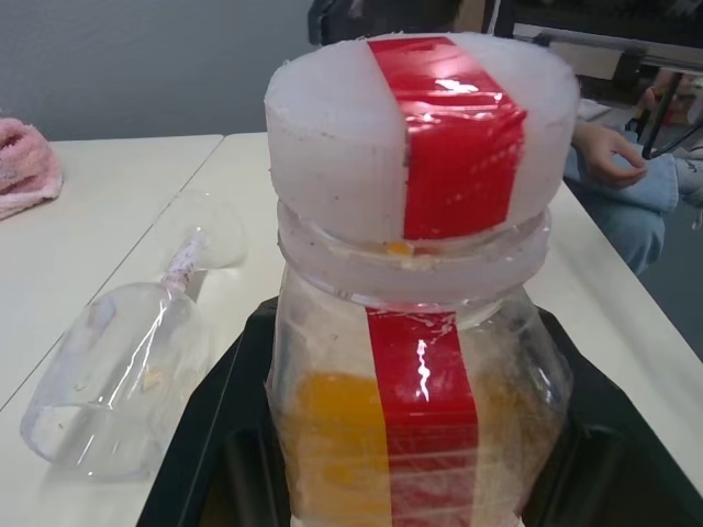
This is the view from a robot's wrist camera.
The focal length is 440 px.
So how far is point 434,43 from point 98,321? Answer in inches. 8.0 in
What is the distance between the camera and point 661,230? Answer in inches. 33.1 in
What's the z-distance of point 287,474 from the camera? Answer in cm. 6.4 cm
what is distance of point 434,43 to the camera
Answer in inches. 2.6 in
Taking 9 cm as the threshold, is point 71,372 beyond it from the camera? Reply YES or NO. YES
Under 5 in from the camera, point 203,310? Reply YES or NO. NO
